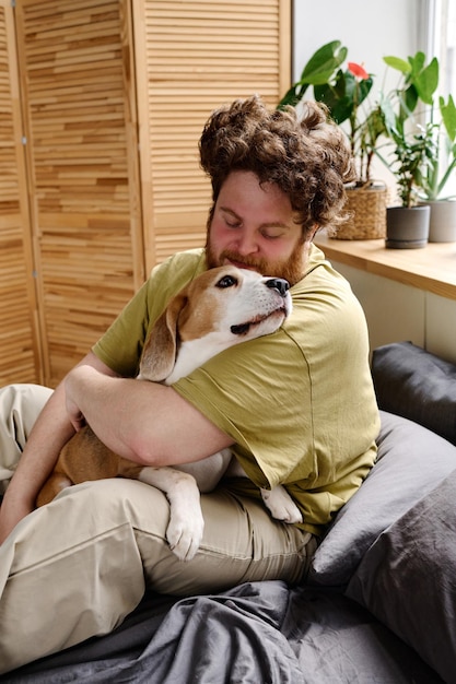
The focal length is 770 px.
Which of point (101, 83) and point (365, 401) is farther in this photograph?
point (101, 83)

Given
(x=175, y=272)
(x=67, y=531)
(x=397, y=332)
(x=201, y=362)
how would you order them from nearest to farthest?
(x=67, y=531), (x=201, y=362), (x=175, y=272), (x=397, y=332)

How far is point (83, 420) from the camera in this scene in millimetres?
1725

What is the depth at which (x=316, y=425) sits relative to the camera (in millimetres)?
1403

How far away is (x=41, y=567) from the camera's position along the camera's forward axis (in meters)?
1.22

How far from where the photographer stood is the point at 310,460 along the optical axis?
1.41 metres

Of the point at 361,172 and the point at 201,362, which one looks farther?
the point at 361,172

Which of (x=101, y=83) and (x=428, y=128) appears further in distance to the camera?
(x=101, y=83)

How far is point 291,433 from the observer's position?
4.50 ft

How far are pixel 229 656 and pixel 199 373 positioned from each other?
1.53ft

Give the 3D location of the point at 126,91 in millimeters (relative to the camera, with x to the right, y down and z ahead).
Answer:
(-416, -1028, 3156)

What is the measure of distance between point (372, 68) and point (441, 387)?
1.97 metres

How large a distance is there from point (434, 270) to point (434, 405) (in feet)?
1.85

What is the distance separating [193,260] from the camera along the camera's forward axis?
1.80m

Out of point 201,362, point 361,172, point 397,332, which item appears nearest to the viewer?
point 201,362

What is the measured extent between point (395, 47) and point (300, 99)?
0.54 metres

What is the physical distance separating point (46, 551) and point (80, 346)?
239 cm

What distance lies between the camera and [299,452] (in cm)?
138

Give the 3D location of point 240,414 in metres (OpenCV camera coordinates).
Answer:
(0.02, 0.13, 1.33)

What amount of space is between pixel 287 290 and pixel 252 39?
2136 mm

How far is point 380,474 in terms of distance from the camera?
1540mm

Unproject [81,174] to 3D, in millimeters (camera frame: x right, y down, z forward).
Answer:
(-641, -734, 3369)

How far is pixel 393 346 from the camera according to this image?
6.63 ft
